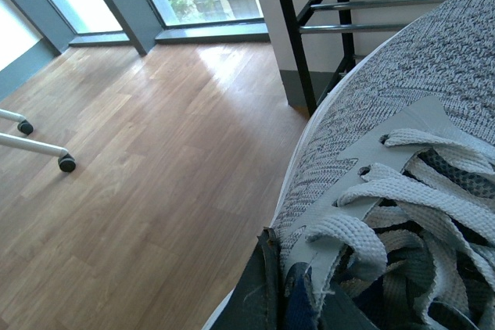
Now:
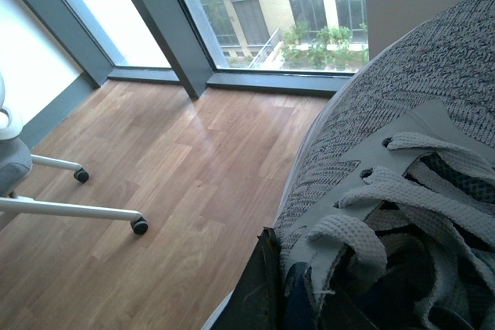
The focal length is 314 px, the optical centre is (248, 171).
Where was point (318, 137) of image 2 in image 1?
moved
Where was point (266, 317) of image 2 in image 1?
on the gripper
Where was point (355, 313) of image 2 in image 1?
on the gripper
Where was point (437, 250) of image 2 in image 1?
on the gripper
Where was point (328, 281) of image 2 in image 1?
on the gripper
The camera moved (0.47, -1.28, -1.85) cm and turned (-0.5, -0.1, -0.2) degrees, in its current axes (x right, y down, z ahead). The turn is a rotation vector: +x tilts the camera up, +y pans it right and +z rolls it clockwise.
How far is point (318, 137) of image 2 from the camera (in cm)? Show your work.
Match in image 1: it moved, so can't triangulate
Estimated depth ~ 12.2 cm
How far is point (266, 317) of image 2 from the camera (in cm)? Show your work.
Match in image 1: it moves with the camera, so can't triangulate
Estimated depth ~ 6.2 cm
